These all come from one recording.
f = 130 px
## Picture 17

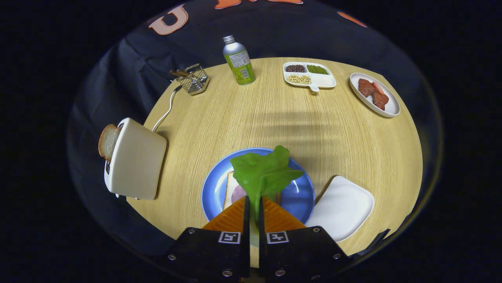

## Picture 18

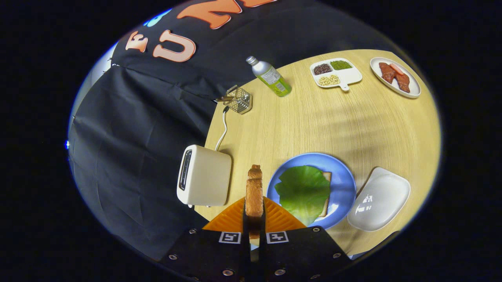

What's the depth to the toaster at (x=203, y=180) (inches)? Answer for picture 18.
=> 15
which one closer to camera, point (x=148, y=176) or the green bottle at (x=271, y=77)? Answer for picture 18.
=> green bottle at (x=271, y=77)
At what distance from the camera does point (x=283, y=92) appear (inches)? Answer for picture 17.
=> 13
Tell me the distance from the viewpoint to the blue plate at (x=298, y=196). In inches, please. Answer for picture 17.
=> 8
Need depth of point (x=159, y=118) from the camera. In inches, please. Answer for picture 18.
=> 31
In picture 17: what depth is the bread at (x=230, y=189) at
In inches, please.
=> 9
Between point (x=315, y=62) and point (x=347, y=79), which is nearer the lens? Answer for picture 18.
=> point (x=347, y=79)
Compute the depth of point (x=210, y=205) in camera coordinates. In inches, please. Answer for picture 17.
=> 9
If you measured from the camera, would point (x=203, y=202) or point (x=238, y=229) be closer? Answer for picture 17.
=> point (x=238, y=229)
